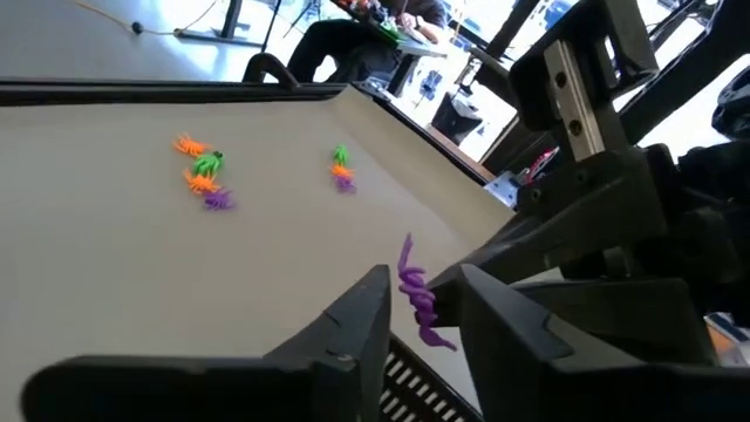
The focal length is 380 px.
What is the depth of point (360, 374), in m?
0.063
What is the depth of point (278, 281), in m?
0.307
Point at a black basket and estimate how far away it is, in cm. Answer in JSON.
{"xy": [417, 399], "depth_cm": 24.4}
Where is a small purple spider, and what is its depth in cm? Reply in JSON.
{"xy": [217, 199], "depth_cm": 34.1}
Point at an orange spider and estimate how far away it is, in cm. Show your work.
Pixel: (185, 144)
Endpoints: (177, 140), (203, 152)
Size in pixels = √((203 − 177)² + (152 − 140)²) = 29 px
Actual size ≈ 2.7 cm
Depth = focal length × actual size / size in pixels = 380 × 2.7 / 29 = 35.4 cm
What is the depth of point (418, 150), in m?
0.604
